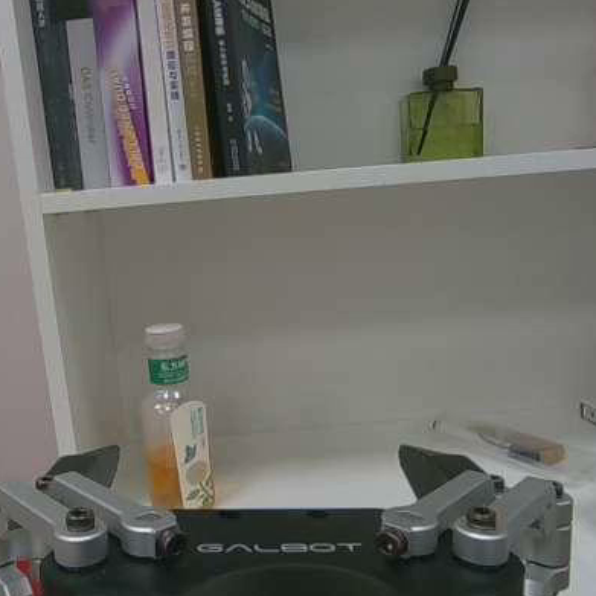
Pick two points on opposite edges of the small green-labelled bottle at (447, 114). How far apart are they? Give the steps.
Real size ≈ 9.6 cm
Endpoints: (401, 114), (482, 114)
Apparent size = 482 − 401 = 81 px
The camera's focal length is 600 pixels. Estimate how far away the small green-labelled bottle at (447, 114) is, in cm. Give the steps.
Distance = focal length × real size / apparent size = 600 × 9.6 / 81 = 71.1 cm
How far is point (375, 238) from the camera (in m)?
0.80
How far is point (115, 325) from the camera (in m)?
0.82
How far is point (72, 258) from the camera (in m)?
0.65
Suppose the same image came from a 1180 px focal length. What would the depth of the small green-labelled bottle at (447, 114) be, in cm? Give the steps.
Distance = focal length × real size / apparent size = 1180 × 9.6 / 81 = 139.9 cm
